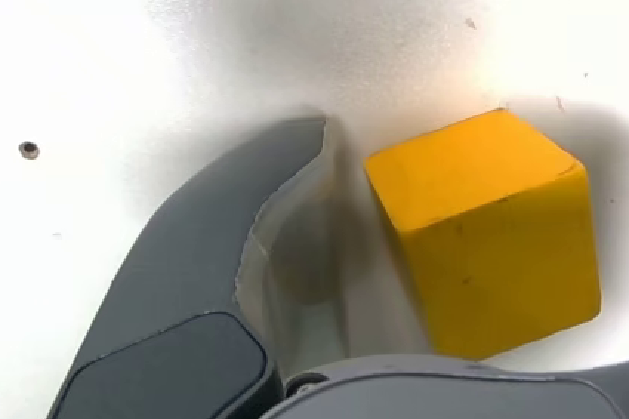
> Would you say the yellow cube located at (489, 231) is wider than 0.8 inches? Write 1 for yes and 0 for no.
1
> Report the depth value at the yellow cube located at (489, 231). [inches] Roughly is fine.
The camera's distance to the yellow cube located at (489, 231) comes out to 5 inches.
